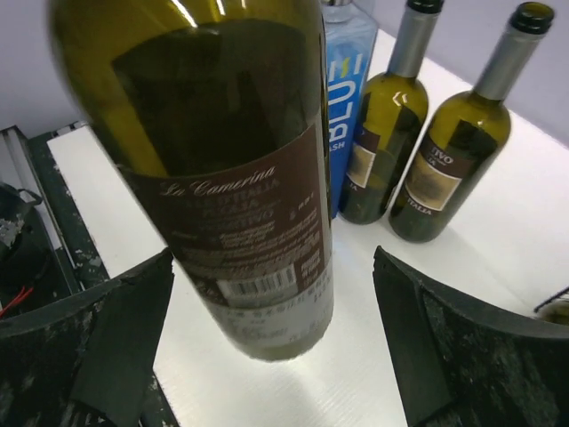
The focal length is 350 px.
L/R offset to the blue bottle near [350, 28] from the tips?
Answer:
right by 6 centimetres
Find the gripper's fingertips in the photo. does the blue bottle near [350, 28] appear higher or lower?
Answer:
higher
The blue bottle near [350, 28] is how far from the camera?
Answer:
around 26 centimetres
